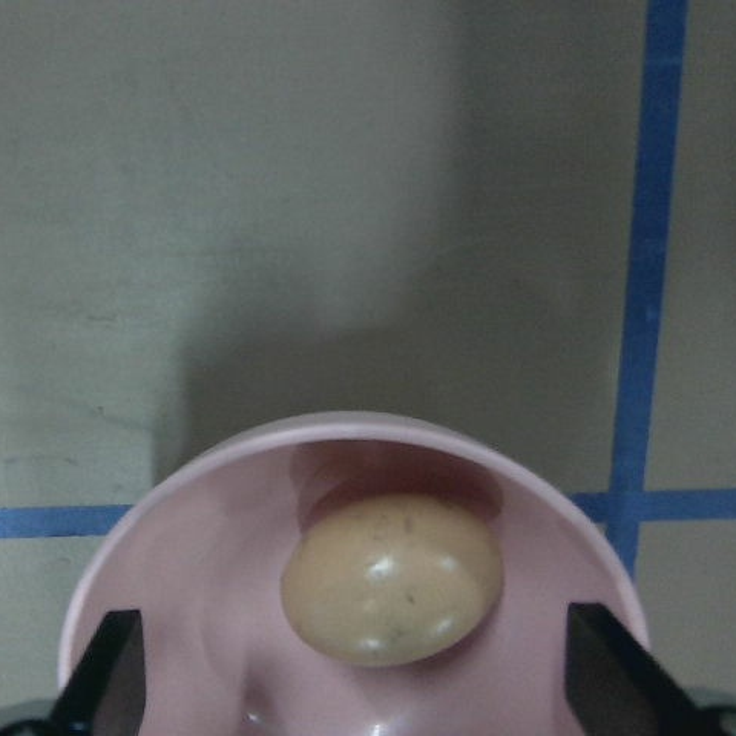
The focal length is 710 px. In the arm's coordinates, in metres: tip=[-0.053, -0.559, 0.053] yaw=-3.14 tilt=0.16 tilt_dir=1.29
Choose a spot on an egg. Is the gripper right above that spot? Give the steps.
Egg: pixel (390, 578)
Spot straight below the gripper: (345, 569)
Error right in the picture ≈ 0.012 m
Error up in the picture ≈ -0.002 m
Picture right, in the arm's axes = (cos(yaw), sin(yaw)) = (cos(-3.14), sin(-3.14)) = (-1.000, -0.002)
Picture up, in the arm's axes = (-sin(yaw), cos(yaw)) = (0.002, -1.000)
Move = error right · picture right + error up · picture up = 0.012 · (-1.000, -0.002) + (-0.002) · (0.002, -1.000) = (-0.012, 0.002) m
New position = tip + move = (-0.053, -0.559) + (-0.012, 0.002) = (-0.065, -0.557) m
Distance to move = √((-0.012)² + 0.002²) = 0.012 m
Lined up (within 0.02 m)? 0.012 < 0.02, so yes
